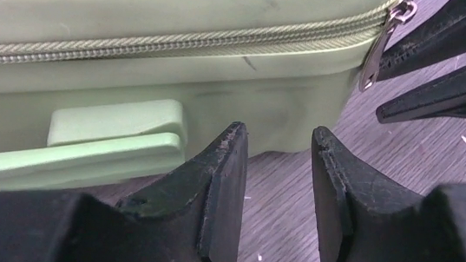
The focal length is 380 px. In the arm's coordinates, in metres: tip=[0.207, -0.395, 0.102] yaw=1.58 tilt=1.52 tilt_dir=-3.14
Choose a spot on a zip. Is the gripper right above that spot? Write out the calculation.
Zip: pixel (338, 33)
Going straight down, the gripper lands at: (261, 208)
Error right in the image ≈ 0.014 m
Error up in the image ≈ 0.013 m
Image right, in the arm's axes = (cos(yaw), sin(yaw)) = (cos(1.58), sin(1.58)) = (-0.009, 1.000)
Image up, in the arm's axes = (-sin(yaw), cos(yaw)) = (-1.000, -0.009)
Move = error right · image right + error up · image up = 0.014 · (-0.009, 1.000) + 0.013 · (-1.000, -0.009) = (-0.013, 0.014) m
Target = tip + move = (0.207, -0.395) + (-0.013, 0.014) = (0.194, -0.381) m
Distance to move = √((-0.013)² + 0.014²) = 0.019 m
Lined up (within 0.02 m)? 0.019 < 0.02, so yes
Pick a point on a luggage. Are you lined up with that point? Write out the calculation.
Luggage: pixel (148, 11)
Going straight down, the gripper lands at: (261, 208)
Error right in the image ≈ -0.041 m
Error up in the image ≈ -0.001 m
Image right, in the arm's axes = (cos(yaw), sin(yaw)) = (cos(1.58), sin(1.58)) = (-0.009, 1.000)
Image up, in the arm's axes = (-sin(yaw), cos(yaw)) = (-1.000, -0.009)
Move = error right · image right + error up · image up = -0.041 · (-0.009, 1.000) + (-0.001) · (-1.000, -0.009) = (0.001, -0.041) m
Target = tip + move = (0.207, -0.395) + (0.001, -0.041) = (0.208, -0.436) m
Distance to move = √(0.001² + (-0.041)²) = 0.041 m
Lined up (within 0.02 m)? 0.041 ≥ 0.02, so no
